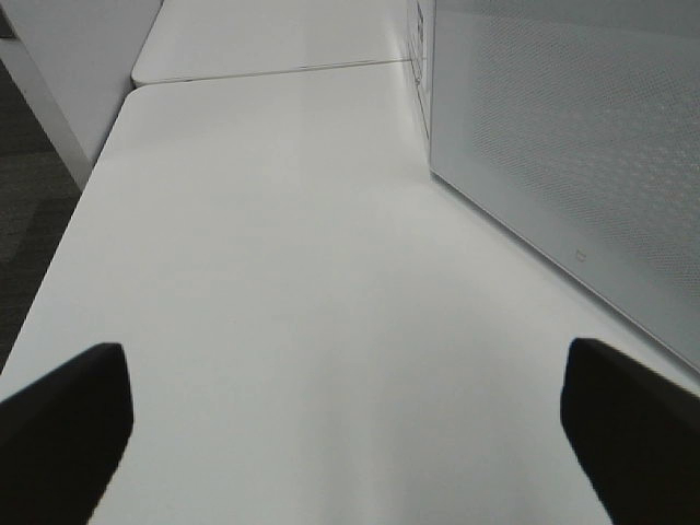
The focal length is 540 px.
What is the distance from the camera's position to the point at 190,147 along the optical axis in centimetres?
60.6

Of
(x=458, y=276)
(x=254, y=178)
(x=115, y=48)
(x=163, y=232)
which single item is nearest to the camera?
(x=458, y=276)

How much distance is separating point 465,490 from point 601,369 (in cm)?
26.4

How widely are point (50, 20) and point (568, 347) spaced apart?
57.4 centimetres

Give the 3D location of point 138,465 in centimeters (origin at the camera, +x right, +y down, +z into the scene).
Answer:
(-14.0, 15.2, 36.5)

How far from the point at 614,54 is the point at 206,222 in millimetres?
368

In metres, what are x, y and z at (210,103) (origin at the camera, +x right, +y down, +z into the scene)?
(-0.168, -0.166, 0.663)

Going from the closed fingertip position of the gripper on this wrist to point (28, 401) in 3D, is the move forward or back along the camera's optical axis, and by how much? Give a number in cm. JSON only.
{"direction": "back", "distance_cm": 3.1}

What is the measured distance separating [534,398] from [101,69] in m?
0.591

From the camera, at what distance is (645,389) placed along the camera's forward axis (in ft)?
0.308

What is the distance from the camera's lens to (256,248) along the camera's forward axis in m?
0.491

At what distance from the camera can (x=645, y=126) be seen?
31.3cm

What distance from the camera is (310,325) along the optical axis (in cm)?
42.9

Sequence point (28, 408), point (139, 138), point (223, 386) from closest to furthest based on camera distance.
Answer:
point (28, 408), point (223, 386), point (139, 138)

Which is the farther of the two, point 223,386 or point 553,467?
point 223,386

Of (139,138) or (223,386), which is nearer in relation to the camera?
(223,386)

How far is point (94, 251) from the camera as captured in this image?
1.666 feet

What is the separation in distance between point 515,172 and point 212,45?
51.3cm

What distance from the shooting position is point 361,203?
519 millimetres

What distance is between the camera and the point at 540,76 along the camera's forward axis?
0.364 m

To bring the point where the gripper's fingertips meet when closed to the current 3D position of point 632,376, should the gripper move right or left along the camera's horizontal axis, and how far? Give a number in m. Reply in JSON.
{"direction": "right", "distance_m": 0.052}

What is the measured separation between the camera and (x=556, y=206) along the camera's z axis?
16.05 inches

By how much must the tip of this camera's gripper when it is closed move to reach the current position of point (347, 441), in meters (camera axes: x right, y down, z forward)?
(0.000, 0.104, 0.242)

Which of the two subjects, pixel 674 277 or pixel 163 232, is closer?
pixel 674 277

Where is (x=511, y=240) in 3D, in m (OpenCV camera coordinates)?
(0.142, 0.001, 0.471)

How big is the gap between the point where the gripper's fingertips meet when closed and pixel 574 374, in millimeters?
49

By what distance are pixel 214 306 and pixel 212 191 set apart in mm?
147
